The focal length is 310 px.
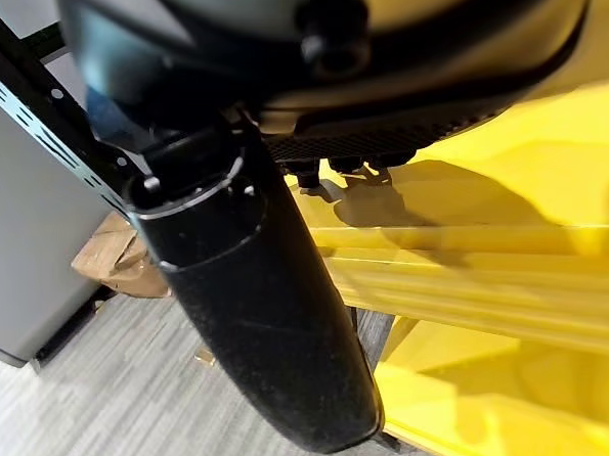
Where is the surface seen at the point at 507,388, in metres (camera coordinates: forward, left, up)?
(0.392, -0.268, -0.212)

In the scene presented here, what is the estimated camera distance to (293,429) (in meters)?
0.072

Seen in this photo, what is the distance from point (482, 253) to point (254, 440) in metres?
0.841

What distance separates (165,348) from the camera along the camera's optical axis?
3.870 ft

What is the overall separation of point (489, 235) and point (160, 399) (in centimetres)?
117.9

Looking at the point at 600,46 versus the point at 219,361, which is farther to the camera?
the point at 600,46

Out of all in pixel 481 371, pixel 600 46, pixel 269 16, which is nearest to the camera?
pixel 269 16

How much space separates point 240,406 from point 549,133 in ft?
3.018

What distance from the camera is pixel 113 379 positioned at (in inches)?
47.90

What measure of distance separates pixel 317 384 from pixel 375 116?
58 mm

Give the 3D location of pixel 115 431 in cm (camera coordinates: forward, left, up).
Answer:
(100.1, 63.1, -68.1)

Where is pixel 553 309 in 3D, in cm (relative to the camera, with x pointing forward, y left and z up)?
(11.5, -9.6, -3.1)

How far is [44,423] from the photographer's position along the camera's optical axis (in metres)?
1.229

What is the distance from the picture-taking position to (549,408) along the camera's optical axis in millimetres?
355

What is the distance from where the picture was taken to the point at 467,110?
61 mm

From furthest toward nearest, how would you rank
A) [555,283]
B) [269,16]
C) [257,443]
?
1. [257,443]
2. [555,283]
3. [269,16]

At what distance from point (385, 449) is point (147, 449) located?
2.337ft

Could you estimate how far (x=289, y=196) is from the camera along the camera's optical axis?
5.9cm

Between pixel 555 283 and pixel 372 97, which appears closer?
pixel 372 97

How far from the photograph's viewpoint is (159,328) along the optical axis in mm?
1309

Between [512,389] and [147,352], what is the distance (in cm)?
126.8

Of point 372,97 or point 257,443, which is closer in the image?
point 372,97

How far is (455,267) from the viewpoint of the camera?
13.3 centimetres
